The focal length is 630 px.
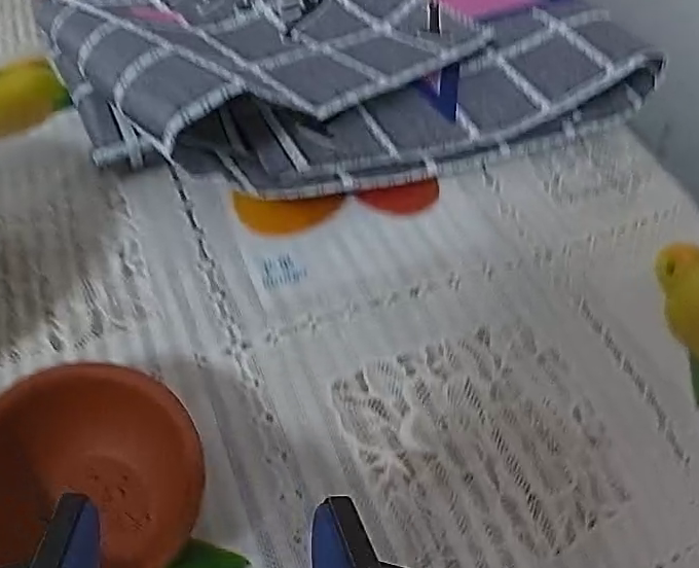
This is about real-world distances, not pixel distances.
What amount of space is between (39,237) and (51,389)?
9.4 centimetres

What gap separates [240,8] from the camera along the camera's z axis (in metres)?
0.284

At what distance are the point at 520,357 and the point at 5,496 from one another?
16.8cm

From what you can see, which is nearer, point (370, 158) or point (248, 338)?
point (248, 338)

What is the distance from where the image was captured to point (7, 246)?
22.9 centimetres

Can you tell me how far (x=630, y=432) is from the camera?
194mm

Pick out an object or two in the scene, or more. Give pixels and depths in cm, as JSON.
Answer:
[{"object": "folded grey checked cloth", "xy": [337, 61], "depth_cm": 26.2}, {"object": "brown bowl", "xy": [75, 472], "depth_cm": 16.5}]

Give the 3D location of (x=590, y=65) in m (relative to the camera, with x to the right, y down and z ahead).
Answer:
(0.115, -0.101, 0.267)

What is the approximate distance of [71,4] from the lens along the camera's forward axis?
261 mm

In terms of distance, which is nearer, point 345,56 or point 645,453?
point 645,453

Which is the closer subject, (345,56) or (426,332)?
(426,332)

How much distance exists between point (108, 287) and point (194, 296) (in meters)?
0.033

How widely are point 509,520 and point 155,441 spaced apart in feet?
0.348

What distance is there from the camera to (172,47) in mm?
218

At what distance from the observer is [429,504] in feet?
0.583

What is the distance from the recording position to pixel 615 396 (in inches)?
7.96

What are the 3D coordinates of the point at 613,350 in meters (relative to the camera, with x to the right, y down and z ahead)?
(0.096, 0.021, 0.214)

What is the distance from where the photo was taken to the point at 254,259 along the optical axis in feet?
0.755
